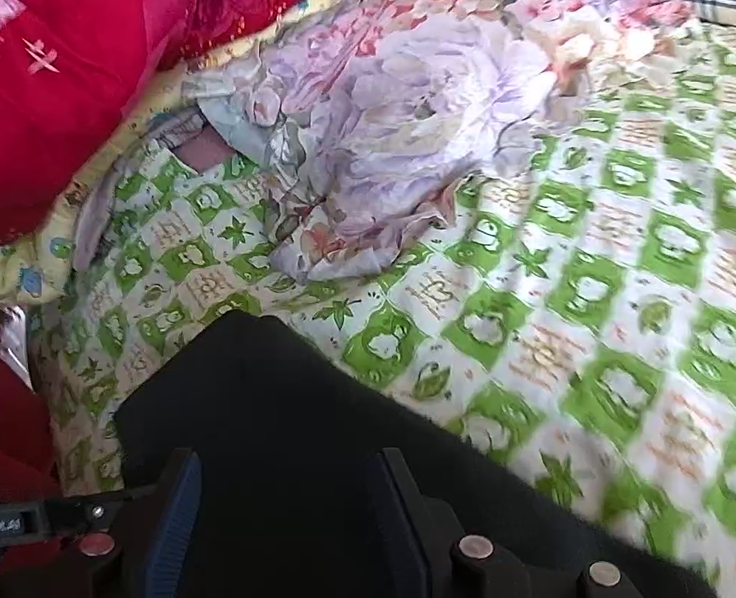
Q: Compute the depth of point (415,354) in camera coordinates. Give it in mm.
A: 238 mm
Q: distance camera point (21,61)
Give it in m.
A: 0.20 m
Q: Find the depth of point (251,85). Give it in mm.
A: 347 mm
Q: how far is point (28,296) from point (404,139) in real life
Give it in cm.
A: 39 cm
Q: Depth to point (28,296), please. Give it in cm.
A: 37 cm
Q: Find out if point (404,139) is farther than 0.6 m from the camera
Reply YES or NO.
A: NO
